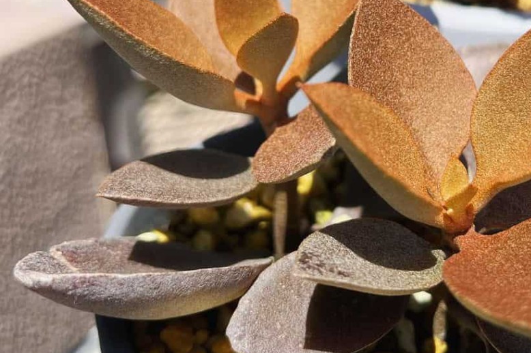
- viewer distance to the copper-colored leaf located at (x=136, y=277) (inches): 8.3
